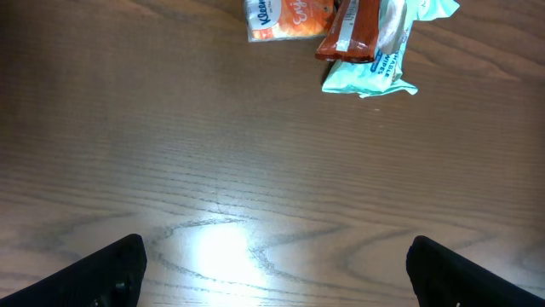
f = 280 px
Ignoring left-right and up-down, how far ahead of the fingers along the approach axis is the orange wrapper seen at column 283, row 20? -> Around 175 millimetres to go.
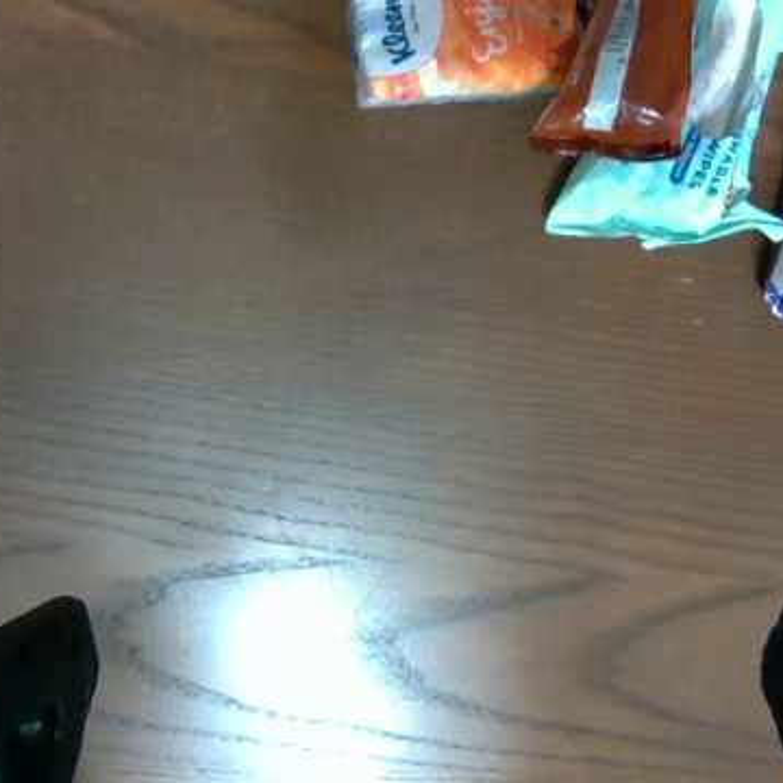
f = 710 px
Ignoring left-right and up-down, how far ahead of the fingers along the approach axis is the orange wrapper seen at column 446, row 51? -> Around 175 millimetres to go.
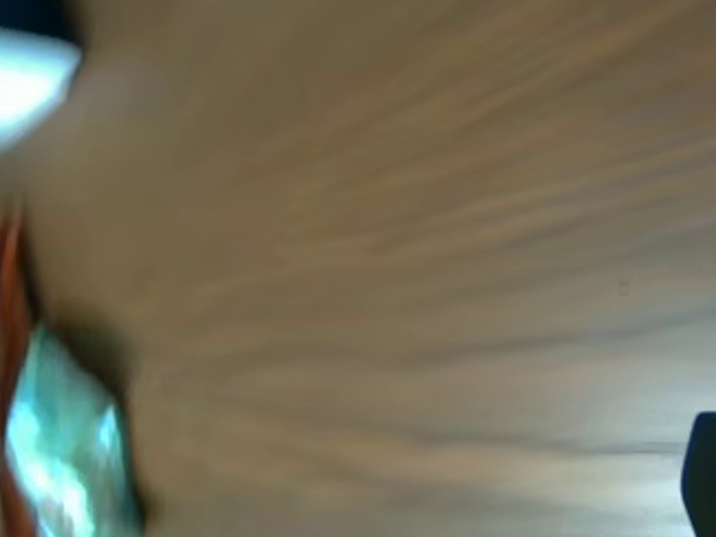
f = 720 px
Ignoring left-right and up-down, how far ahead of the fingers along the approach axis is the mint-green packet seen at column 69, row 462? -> Around 177 millimetres to go.
